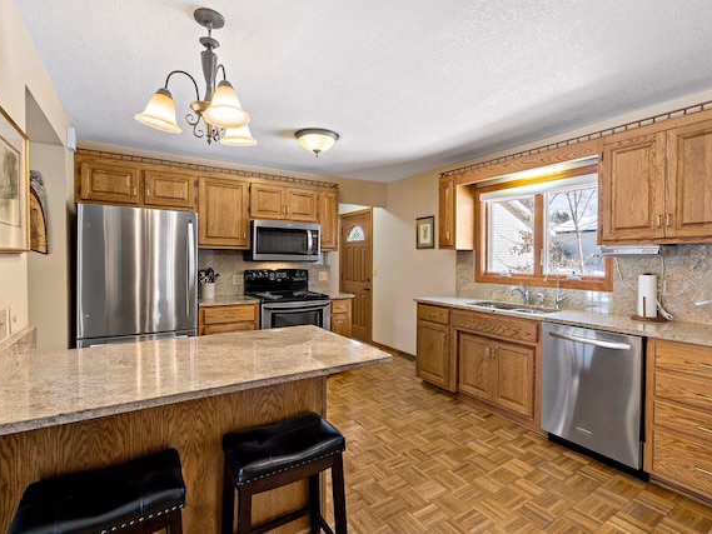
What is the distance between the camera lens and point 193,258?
3.30 metres

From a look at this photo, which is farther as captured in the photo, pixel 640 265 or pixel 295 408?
pixel 640 265

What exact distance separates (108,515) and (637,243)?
3.04 meters

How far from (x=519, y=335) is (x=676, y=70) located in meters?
1.90

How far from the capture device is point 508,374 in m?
2.91

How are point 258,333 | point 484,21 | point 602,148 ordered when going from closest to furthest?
point 484,21, point 258,333, point 602,148

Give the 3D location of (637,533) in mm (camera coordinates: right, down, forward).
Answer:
(1362, 1289, 1725)

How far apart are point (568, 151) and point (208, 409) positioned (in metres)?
2.92

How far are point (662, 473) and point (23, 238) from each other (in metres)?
3.42

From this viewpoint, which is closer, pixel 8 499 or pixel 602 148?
pixel 8 499

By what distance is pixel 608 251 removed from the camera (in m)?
2.63

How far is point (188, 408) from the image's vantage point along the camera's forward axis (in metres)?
1.45

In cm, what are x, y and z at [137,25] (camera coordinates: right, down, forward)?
(-102, -112, 171)

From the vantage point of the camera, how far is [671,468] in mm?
1998

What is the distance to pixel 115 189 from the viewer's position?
331 centimetres

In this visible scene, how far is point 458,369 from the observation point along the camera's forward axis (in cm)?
335

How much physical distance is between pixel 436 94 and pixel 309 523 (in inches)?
99.5

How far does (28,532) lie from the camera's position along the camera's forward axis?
95 centimetres

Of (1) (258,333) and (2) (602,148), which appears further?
(2) (602,148)

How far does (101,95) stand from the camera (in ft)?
8.01

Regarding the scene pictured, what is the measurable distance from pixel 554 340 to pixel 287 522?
6.83 ft

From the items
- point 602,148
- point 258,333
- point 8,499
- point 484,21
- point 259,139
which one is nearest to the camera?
point 8,499

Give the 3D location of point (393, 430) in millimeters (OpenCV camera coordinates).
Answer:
(291, 1264, 2785)
